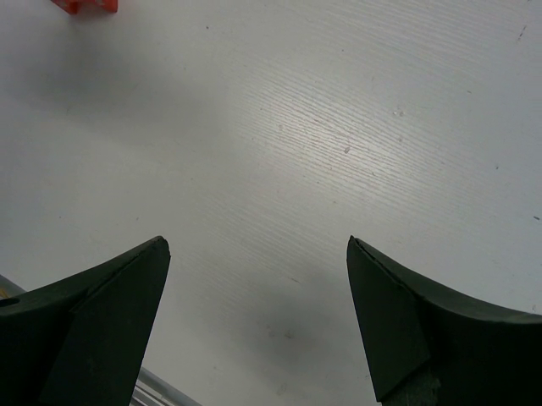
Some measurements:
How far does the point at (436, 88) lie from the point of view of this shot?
28.6 cm.
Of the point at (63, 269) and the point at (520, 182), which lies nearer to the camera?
The point at (520, 182).
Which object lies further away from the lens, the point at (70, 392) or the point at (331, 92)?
The point at (331, 92).
